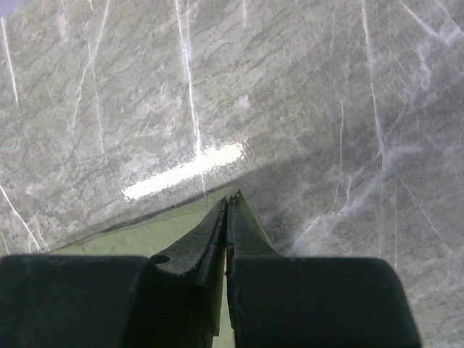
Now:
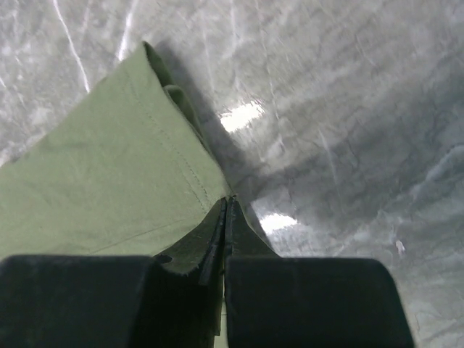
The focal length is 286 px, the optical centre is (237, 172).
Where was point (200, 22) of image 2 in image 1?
hidden
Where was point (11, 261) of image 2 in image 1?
on the gripper
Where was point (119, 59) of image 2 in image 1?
hidden
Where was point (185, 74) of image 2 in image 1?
hidden
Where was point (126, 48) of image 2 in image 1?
hidden
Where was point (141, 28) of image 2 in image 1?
hidden
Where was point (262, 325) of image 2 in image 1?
on the gripper
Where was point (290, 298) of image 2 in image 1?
on the gripper
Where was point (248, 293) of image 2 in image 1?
on the gripper
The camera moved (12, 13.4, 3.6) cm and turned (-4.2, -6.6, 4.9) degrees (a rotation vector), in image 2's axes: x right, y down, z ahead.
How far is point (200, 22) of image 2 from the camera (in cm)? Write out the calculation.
Match in image 1: hidden, so can't triangulate
Depth ≈ 15.1 cm
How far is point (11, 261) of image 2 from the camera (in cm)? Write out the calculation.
Match in image 1: it moves with the camera, so can't triangulate
Depth ≈ 3.4 cm
